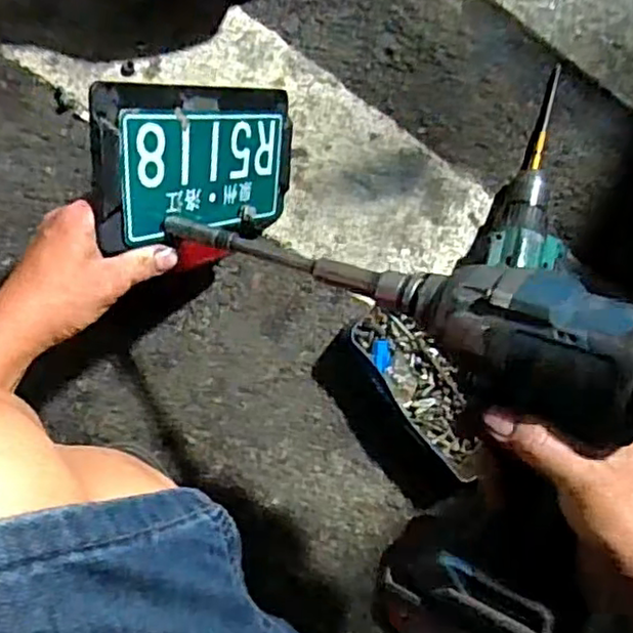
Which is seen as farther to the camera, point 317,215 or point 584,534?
point 317,215

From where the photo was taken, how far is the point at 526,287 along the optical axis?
1.088 feet

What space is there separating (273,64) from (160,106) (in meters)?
0.18

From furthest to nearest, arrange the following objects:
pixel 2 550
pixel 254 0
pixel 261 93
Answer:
pixel 254 0
pixel 261 93
pixel 2 550

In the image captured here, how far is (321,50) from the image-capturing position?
1.992ft

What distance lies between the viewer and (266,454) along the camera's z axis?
604 millimetres

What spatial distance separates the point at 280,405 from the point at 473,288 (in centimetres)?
30.0

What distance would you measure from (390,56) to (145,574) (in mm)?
535

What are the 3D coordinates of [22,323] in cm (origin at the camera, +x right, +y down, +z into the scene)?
(-18.1, 0.4, 40.8)

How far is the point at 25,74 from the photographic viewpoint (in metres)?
0.56

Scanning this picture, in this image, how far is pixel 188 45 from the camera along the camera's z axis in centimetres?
58.3

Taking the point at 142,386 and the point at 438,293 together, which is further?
the point at 142,386

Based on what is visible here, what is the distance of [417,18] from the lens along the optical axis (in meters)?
0.63

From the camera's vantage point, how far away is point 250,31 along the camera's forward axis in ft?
1.95

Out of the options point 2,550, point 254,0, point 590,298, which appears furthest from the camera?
point 254,0

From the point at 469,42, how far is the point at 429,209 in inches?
6.68

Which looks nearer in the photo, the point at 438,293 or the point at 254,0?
the point at 438,293

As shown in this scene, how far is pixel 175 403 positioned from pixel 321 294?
16.2 centimetres

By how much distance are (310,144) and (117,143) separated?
21.5 cm

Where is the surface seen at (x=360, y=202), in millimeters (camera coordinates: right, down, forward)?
(40, -105, 609)

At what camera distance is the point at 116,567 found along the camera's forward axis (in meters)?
0.20

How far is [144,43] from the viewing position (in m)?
0.58

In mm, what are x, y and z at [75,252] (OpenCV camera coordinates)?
(-158, -42, 434)
